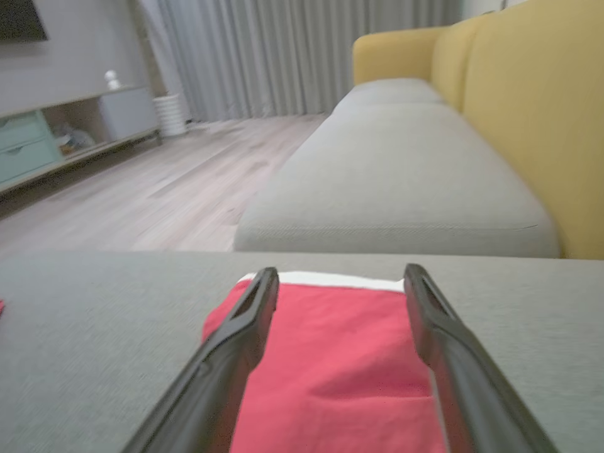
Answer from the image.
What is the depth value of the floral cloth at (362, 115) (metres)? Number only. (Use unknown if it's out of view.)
unknown
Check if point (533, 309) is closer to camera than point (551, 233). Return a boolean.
true
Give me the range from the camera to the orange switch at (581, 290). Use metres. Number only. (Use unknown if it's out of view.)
unknown
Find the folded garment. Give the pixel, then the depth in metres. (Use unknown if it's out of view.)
(336, 352), 0.180 m
